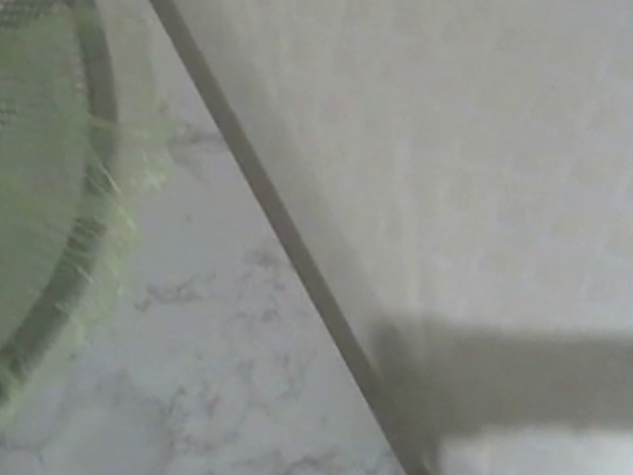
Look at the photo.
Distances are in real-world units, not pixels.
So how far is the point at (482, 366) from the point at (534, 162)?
~0.206 meters
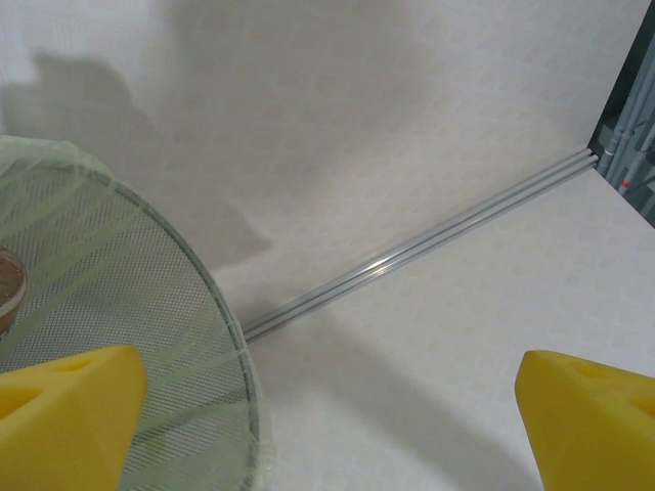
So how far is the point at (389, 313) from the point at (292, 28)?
~0.619 meters
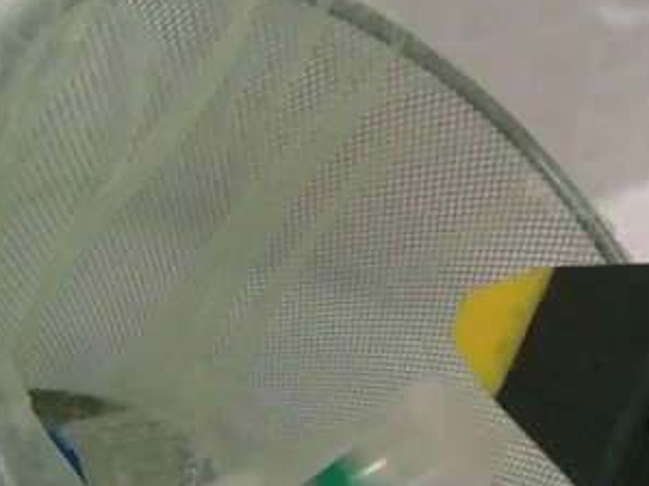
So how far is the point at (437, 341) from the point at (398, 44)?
~0.134 meters
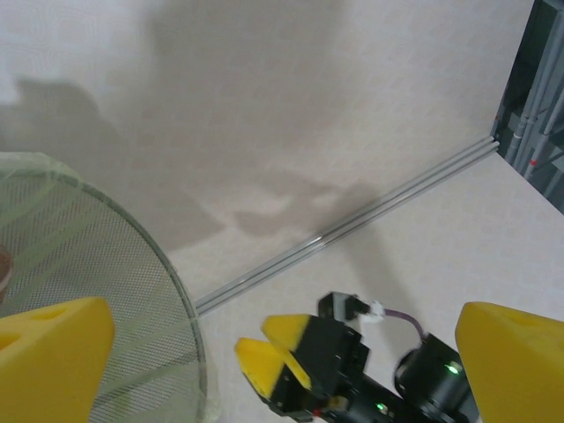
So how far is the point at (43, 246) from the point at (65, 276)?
~0.050 meters
